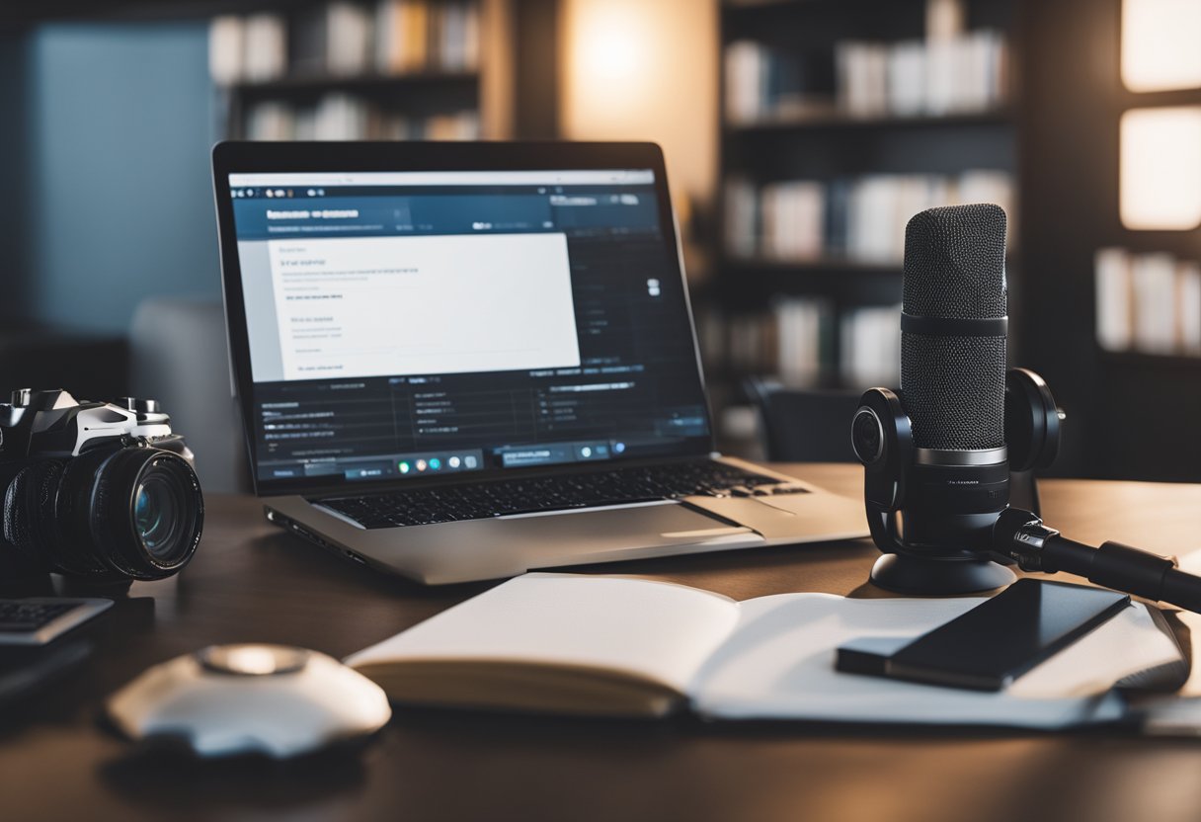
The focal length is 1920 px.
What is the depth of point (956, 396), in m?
0.878
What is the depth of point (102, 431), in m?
0.911
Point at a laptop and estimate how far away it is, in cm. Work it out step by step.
Pixel: (482, 360)
Opposite edges: (217, 220), (851, 537)
Apparent size = sqrt((851 - 217)^2 + (537 - 220)^2) = 709 px
Real size: about 40.2 cm
Depth = focal length * real size / apparent size = 1920 * 40.2 / 709 = 108.9 cm
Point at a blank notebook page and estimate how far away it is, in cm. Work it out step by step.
Pixel: (577, 627)
Opposite edges: (346, 660), (735, 623)
Apparent size = sqrt((735 - 346)^2 + (660 - 623)^2) = 391 px
Real size: about 15.6 cm
Depth = focal length * real size / apparent size = 1920 * 15.6 / 391 = 76.6 cm
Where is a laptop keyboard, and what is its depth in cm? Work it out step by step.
Pixel: (551, 494)
Opposite edges: (310, 501), (796, 483)
Apparent size = sqrt((796 - 310)^2 + (501 - 483)^2) = 486 px
Real size: about 26.6 cm
Depth = focal length * real size / apparent size = 1920 * 26.6 / 486 = 105.1 cm
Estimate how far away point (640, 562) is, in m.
0.948
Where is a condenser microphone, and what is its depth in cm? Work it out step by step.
Pixel: (941, 410)
Opposite edges: (927, 590), (960, 208)
Apparent size = sqrt((960 - 927)^2 + (590 - 208)^2) = 383 px
Real size: about 17.6 cm
Depth = focal length * real size / apparent size = 1920 * 17.6 / 383 = 88.2 cm
